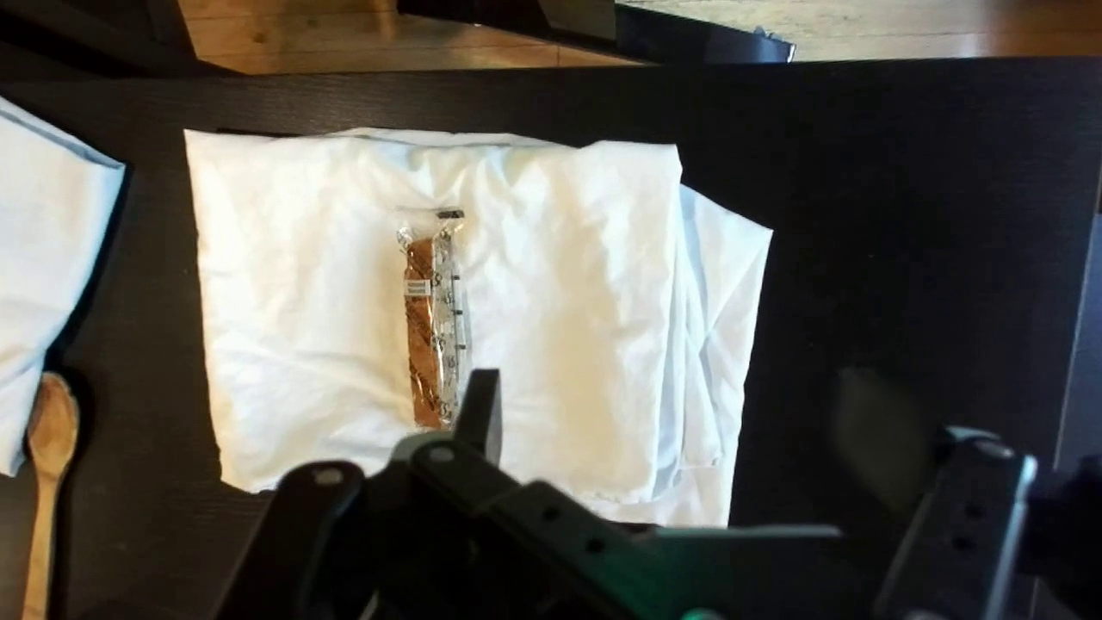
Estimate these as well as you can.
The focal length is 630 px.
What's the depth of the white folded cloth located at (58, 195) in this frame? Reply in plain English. Looking through the camera, the white folded cloth located at (58, 195) is about 0.446 m away.
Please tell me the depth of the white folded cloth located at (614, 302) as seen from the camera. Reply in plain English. From the viewpoint of this photo, the white folded cloth located at (614, 302) is 0.410 m away.
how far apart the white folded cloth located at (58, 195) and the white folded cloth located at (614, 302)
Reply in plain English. Straight-line distance, the white folded cloth located at (58, 195) to the white folded cloth located at (614, 302): 0.397 m.
